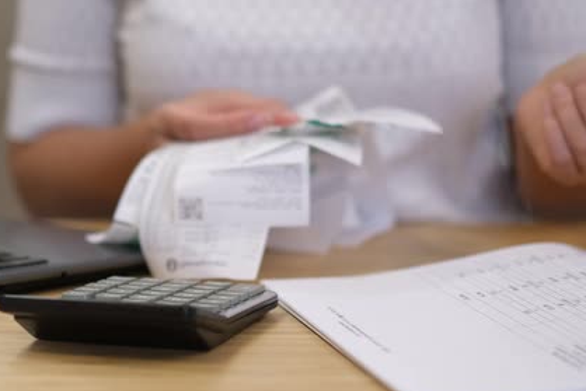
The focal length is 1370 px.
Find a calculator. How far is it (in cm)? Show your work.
Location: (143, 313)
Endpoints: (0, 310), (275, 304)
Span in pixels = sqrt((275 - 0)**2 + (310 - 304)**2) = 275 px
True span ~ 13.4 cm
Distance from the camera = focal length * true span / span in pixels = 1370 * 13.4 / 275 = 66.8 cm
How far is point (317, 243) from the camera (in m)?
0.924
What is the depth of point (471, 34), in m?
1.173
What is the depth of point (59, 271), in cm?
79.4
